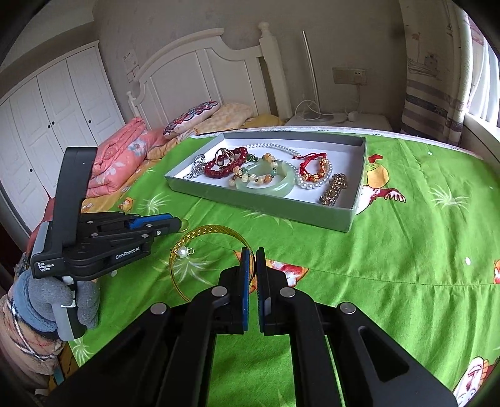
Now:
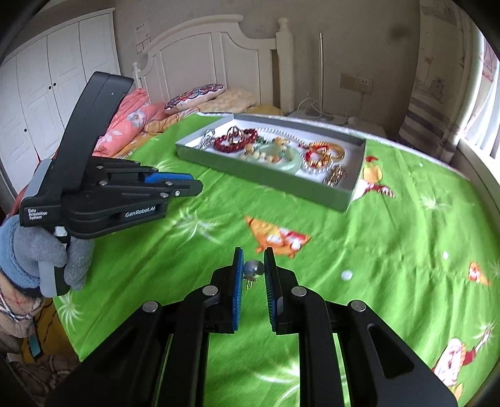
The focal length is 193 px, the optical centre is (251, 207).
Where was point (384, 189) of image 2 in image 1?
[393, 193]
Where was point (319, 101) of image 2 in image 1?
[316, 101]
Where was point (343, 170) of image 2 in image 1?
[343, 179]
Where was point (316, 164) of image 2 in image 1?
[312, 177]
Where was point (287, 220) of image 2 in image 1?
[281, 251]
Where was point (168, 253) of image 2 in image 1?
[162, 297]
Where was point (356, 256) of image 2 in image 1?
[362, 286]
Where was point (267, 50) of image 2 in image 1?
[254, 59]
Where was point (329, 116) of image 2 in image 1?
[329, 115]
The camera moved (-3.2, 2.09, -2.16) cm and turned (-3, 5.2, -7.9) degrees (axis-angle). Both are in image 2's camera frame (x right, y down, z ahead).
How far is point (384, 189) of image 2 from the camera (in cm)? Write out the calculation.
Match in image 1: (393, 193)
Lens distortion: too large to triangulate
Depth by eye ≈ 22.5 cm
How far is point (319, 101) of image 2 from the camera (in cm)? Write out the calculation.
Match in image 1: (316, 101)
Lens distortion: too large to triangulate
Depth by eye ≈ 86.7 cm
